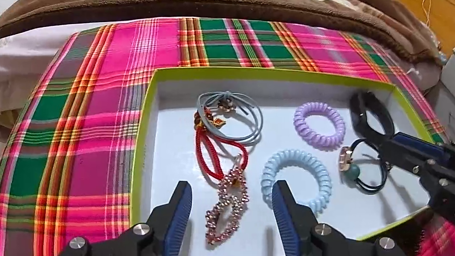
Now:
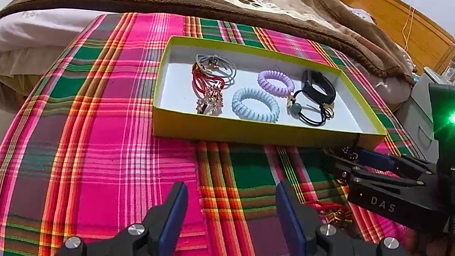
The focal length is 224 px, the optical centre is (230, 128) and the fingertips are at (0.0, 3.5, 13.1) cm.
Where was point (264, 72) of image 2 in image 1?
[302, 108]
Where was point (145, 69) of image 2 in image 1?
[125, 126]
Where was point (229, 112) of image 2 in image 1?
[258, 205]
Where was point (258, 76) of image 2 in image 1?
[295, 116]
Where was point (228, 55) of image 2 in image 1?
[247, 85]
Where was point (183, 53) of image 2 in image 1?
[179, 90]
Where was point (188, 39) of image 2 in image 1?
[184, 68]
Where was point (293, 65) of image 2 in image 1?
[339, 87]
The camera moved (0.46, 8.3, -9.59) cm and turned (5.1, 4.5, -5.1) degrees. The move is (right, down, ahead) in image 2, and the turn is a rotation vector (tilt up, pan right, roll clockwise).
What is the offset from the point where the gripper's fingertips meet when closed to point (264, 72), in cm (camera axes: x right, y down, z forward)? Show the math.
In image 1: (302, 108)
Lens distortion: small
Without the rotation = (302, 108) rotated by (-5.1, -4.5, 5.1) degrees = (283, 134)
Disparity in y = 134 - 72 = 62 px
Pixels from centre = 134 - 128 = 6 px
Depth = (focal length * move down - pixels from centre * move ahead) / disparity = (224 * 8.3 - 6 * (-9.59)) / 62 = (1859.2 - (-57.54)) / 62 = 1916.74 / 62 = 30.9 cm
Right of the camera ≈ 4.8 cm
Down from the camera ≈ -8.0 cm
Offset = (right, down, depth) - fingertips = (4.8, -8.0, 30.9) - (0.0, 3.5, 13.1) = (4.8, -11.5, 17.8) cm
Between the fingers? no
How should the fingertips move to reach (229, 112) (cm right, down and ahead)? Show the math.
In image 1: (258, 205)
Lens distortion: small
Without the rotation = (258, 205) rotated by (-5.1, -4.5, 5.1) degrees = (233, 229)
Disparity in y = 229 - 112 = 117 px
Pixels from centre = 229 - 128 = 101 px
Depth = (focal length * move down - pixels from centre * move ahead) / disparity = (224 * 8.3 - 101 * (-9.59)) / 117 = (1859.2 - (-968.59)) / 117 = 2827.79 / 117 = 24.2 cm
Right of the camera = (x - centre x) * depth / focal length = (229 - 230) * 24.2 / 224 = -0.1 cm
Down from the camera = (y - centre y) * depth / focal length = (112 - 128) * 24.2 / 224 = -1.7 cm
Offset = (right, down, depth) - fingertips = (-0.1, -1.7, 24.2) - (0.0, 3.5, 13.1) = (-0.1, -5.2, 11.1) cm
Between the fingers? no
